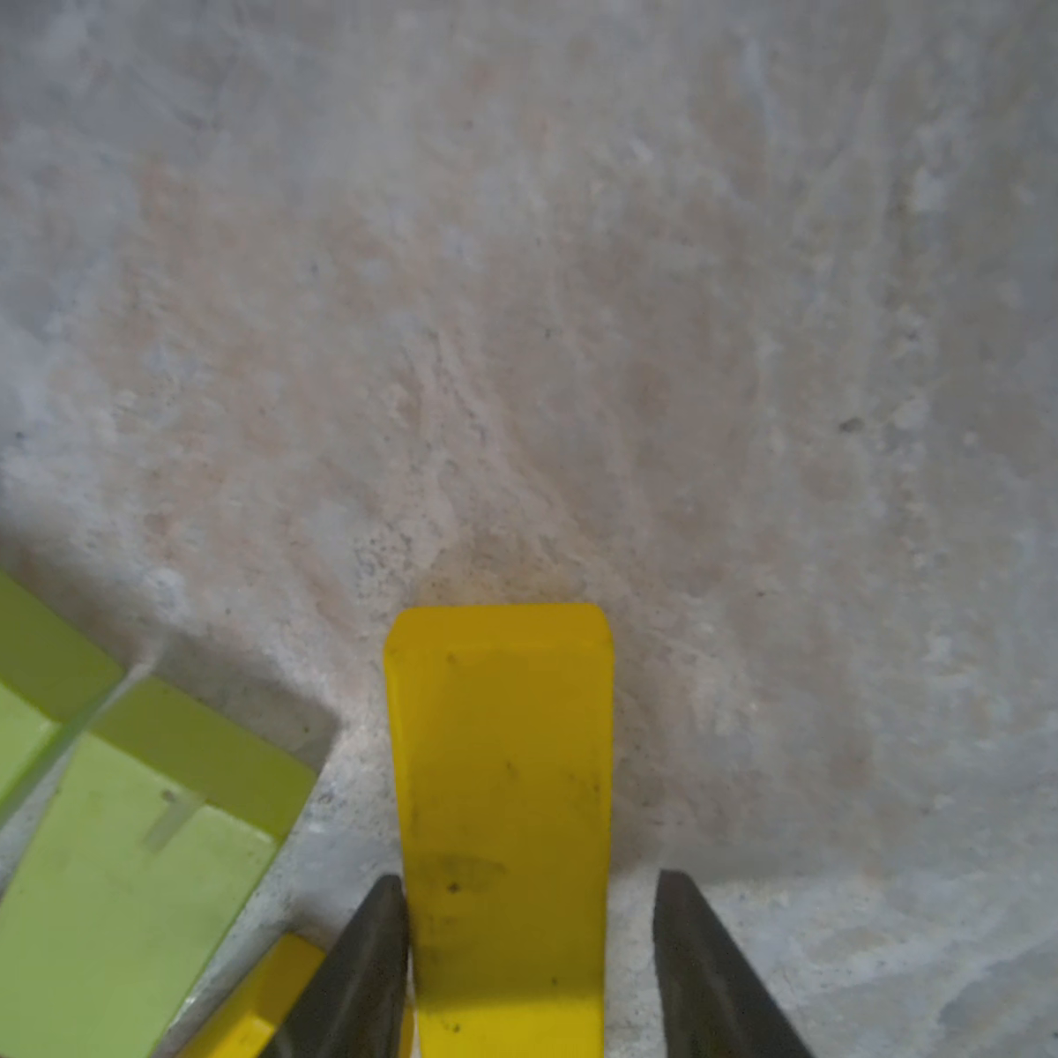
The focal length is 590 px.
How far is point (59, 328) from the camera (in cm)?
7.8
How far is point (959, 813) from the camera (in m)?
0.100
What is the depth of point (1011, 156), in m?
0.075
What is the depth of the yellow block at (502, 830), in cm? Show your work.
Real size ≈ 2.8 cm
Endpoints: (400, 830), (610, 830)
Size in the image = 610 − 400 = 210 px
Distance = focal length × real size / size in the image = 590 × 2.8 / 210 = 7.9 cm
